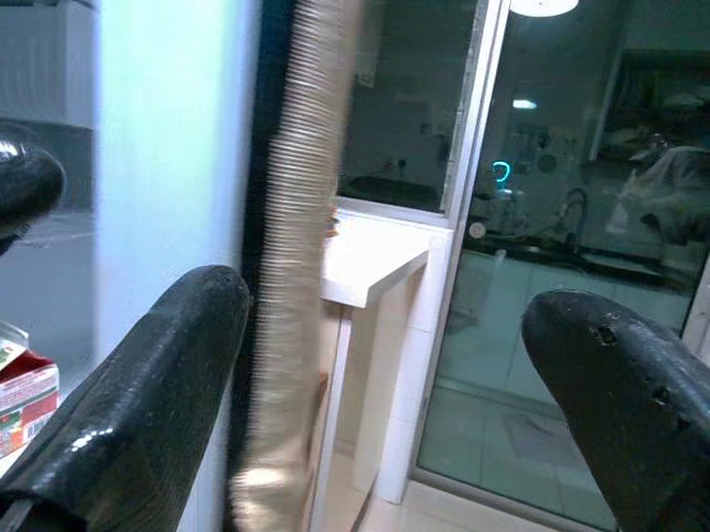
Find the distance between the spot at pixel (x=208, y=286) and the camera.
3.3 inches
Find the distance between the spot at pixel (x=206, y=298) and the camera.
3.2 inches
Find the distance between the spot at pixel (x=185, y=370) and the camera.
2.7 inches
